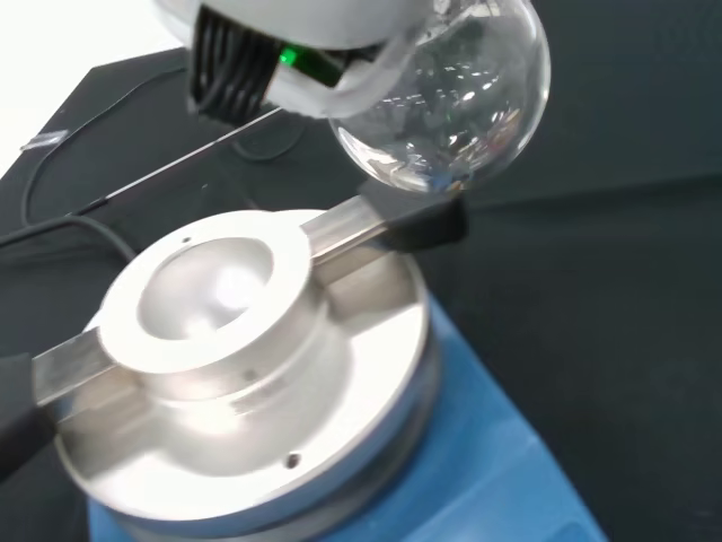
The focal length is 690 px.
<question>how far is the spot at pixel 191,193 from the spot at pixel 364,299 in real life
A rough figure will do.</question>
<answer>30 centimeters</answer>
<question>how far is the spot at pixel 121,79 from the spot at pixel 505,491 in real life
A rough figure will do.</question>
<answer>64 centimeters</answer>
<question>how far is the spot at pixel 685,98 from the spot at pixel 529,299 in real life
A rough figure will do.</question>
<answer>19 centimeters</answer>
<question>Which is the more distant of the spot at pixel 364,299 and the spot at pixel 685,98?</question>
<answer>the spot at pixel 685,98</answer>
